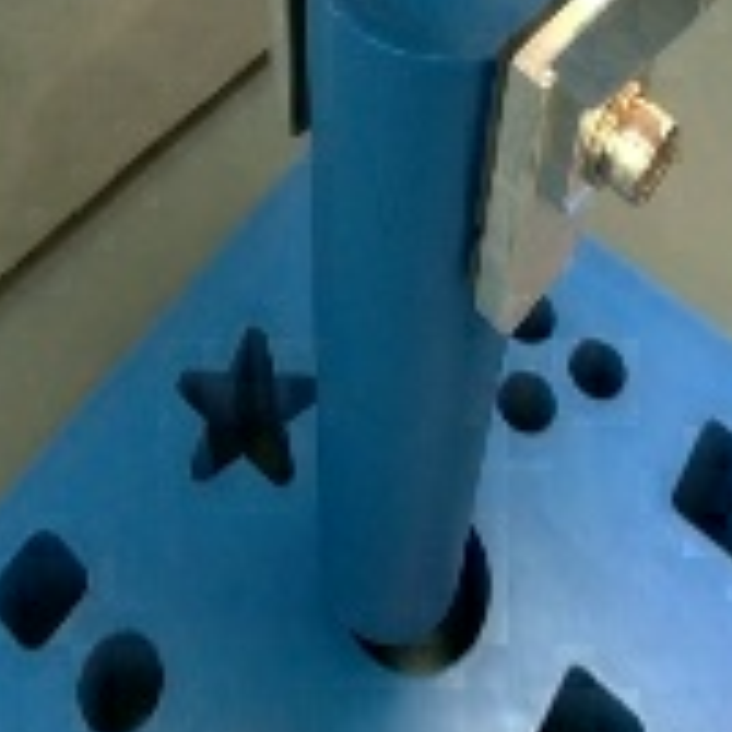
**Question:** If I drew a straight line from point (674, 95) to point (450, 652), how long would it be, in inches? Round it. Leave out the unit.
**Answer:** 10

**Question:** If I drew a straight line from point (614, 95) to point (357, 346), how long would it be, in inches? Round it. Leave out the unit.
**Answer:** 2

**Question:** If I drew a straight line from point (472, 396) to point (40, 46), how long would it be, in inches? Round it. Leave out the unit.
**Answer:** 10

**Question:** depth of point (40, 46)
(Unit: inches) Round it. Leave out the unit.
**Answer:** 14

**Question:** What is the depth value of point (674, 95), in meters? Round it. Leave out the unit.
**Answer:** 0.41

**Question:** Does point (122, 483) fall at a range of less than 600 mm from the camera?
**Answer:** yes

